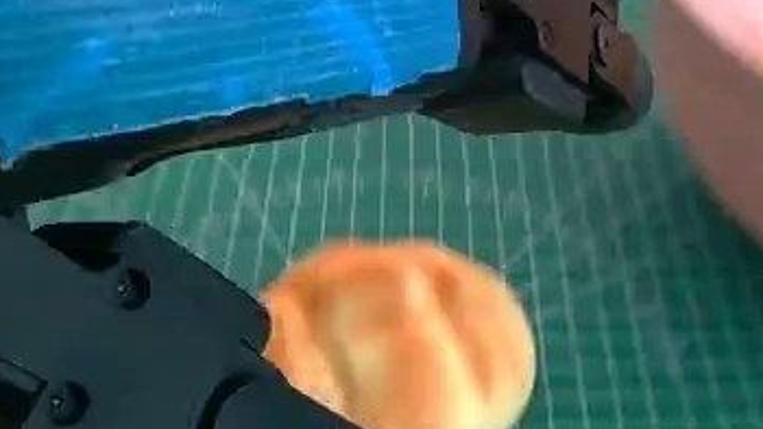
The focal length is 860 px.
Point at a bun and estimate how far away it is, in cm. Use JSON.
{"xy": [404, 362], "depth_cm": 19.5}
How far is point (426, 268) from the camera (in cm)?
21.7
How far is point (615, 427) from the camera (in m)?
0.237
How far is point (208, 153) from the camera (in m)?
0.300
